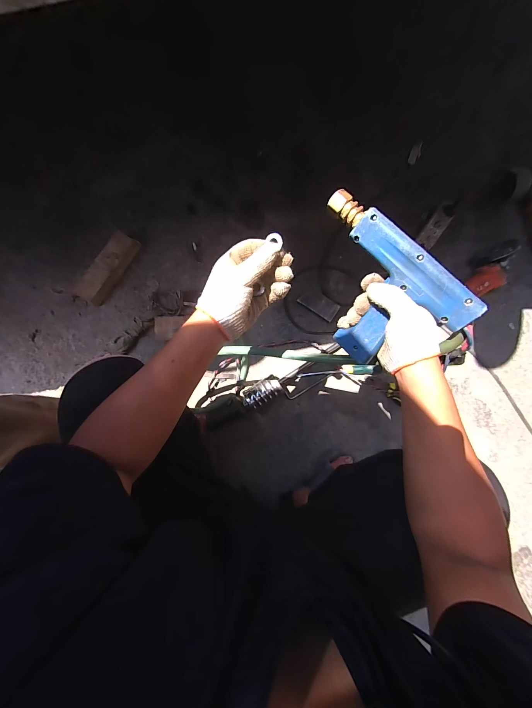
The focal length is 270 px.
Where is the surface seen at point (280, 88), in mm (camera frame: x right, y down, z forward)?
(44, -806, 818)

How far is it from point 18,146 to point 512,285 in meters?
1.534

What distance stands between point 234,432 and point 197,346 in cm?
48.5

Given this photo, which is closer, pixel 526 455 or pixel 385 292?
pixel 385 292

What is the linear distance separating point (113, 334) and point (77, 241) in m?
0.310

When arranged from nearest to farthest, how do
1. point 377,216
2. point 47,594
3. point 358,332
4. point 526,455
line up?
1. point 47,594
2. point 377,216
3. point 358,332
4. point 526,455

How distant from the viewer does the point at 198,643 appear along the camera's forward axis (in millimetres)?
152

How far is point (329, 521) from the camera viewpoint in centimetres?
41.8

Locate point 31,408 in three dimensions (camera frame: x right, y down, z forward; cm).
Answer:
(-43.4, 10.1, 49.8)

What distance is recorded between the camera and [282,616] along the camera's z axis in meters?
0.211

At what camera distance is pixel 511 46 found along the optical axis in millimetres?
830

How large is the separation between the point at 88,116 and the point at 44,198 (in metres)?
0.273

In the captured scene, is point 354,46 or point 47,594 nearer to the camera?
point 47,594

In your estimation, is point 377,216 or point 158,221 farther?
point 158,221

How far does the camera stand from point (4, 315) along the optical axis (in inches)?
31.69

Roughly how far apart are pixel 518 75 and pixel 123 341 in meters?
1.490

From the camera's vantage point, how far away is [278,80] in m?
0.813

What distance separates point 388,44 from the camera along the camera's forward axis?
78.4 centimetres

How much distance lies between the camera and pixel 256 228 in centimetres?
83.0

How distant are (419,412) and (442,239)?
743 mm

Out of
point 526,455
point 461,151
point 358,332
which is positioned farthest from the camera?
point 461,151

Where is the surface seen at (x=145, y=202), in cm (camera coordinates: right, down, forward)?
(-36.8, -46.5, 82.6)

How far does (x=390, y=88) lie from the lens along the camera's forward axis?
83.9cm
